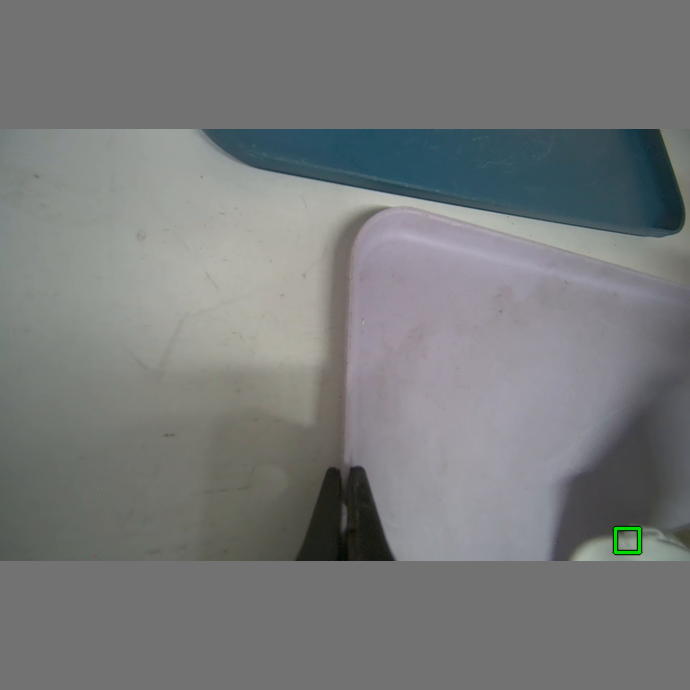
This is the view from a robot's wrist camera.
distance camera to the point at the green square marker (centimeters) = 12.1
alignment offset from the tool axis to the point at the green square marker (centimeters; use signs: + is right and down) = (14.3, 5.0)
